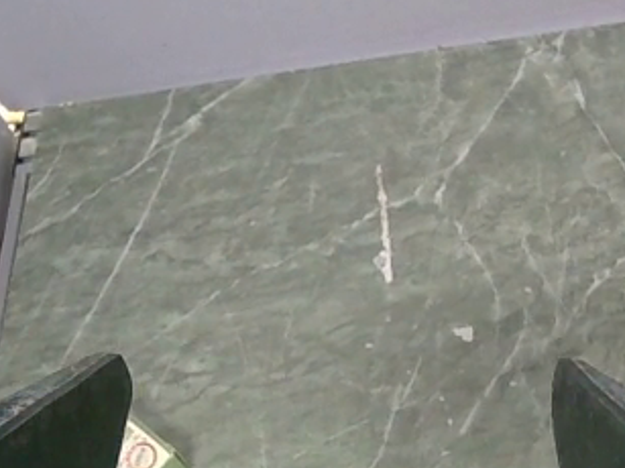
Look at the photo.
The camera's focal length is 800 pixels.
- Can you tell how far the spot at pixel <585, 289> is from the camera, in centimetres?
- The depth is 51.7 centimetres.
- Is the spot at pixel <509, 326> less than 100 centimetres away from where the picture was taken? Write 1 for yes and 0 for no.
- 1
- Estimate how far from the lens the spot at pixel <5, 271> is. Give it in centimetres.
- Approximately 61.5 centimetres.
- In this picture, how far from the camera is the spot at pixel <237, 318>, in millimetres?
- Estimated at 550 millimetres.
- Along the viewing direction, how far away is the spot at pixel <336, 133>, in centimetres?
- It's roughly 63.5 centimetres from the lens.
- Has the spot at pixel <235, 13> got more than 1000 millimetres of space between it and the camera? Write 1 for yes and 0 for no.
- 0
